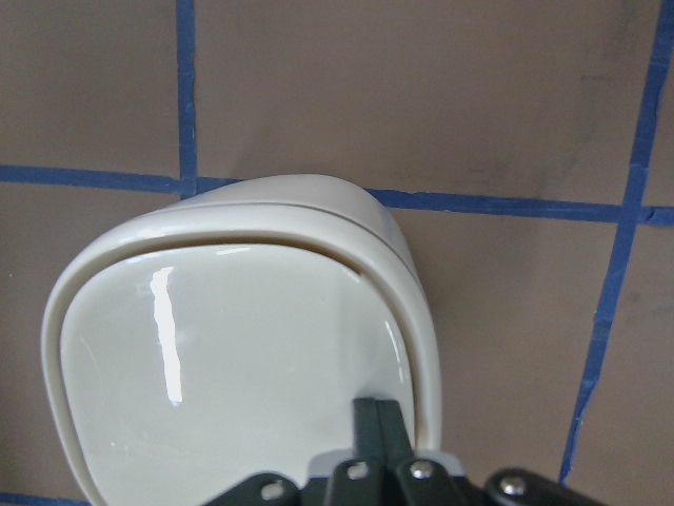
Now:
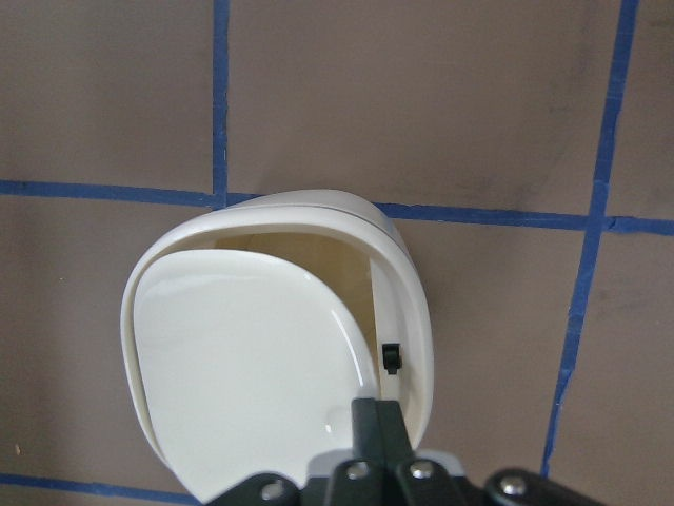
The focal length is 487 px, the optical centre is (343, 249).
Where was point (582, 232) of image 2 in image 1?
[614, 224]
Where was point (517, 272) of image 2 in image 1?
[536, 271]
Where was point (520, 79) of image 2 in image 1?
[547, 41]
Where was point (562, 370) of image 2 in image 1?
[585, 381]
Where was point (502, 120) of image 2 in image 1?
[524, 91]
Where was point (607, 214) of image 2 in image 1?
[644, 204]
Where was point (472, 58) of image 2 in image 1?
[489, 15]
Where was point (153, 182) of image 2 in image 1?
[110, 165]
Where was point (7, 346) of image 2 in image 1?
out of view
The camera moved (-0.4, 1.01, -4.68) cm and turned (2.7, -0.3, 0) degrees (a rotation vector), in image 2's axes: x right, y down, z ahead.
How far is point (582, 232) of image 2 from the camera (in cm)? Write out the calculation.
Match in image 1: (614, 224)
Lens distortion: small
Corrected for the turn = (614, 224) rotated by (-2.7, 0.3, 0) degrees = (617, 247)
Shift in x = 617 - 582 = 35 px
Pixels from centre = 617 - 343 = 274 px
Depth = (focal length · move right - pixels from centre · move ahead) / shift = (487 · (-0.4) - 274 · (-4.68)) / 35 = (-194.8 - (-1282.32)) / 35 = 1087.52 / 35 = 31.1 cm
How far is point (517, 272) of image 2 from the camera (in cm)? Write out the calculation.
Match in image 1: (536, 271)
Lens distortion: small
Corrected for the turn = (536, 271) rotated by (-2.7, 0.3, 0) degrees = (540, 294)
Shift in x = 540 - 517 = 23 px
Pixels from centre = 540 - 343 = 197 px
Depth = (focal length · move right - pixels from centre · move ahead) / shift = (487 · (-0.4) - 197 · (-4.68)) / 23 = (-194.8 - (-921.96)) / 23 = 727.16 / 23 = 31.6 cm
